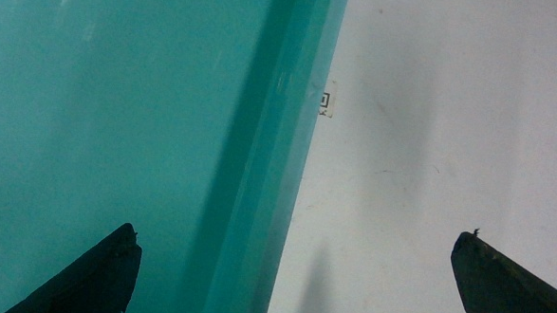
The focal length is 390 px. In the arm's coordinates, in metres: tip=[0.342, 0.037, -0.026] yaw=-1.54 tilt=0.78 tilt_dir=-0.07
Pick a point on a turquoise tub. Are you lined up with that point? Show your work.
Turquoise tub: pixel (140, 59)
Spot straight below the gripper: (268, 239)
Gap right in the picture: about -0.060 m
Gap up in the picture: about 0.079 m
Picture right, in the arm's axes = (cos(yaw), sin(yaw)) = (cos(-1.54), sin(-1.54)) = (0.031, -1.000)
Picture up, in the arm's axes = (-sin(yaw), cos(yaw)) = (1.000, 0.031)
Move = gap right * picture right + gap up * picture up = -0.060 * (0.031, -1.000) + 0.079 * (1.000, 0.031) = (0.077, 0.062) m
New position = tip + move = (0.342, 0.037) + (0.077, 0.062) = (0.419, 0.099) m
Length of the move = sqrt(0.077^2 + 0.062^2) = 0.099 m
Lined up (within 0.02 m)? 0.099 >= 0.02, so no
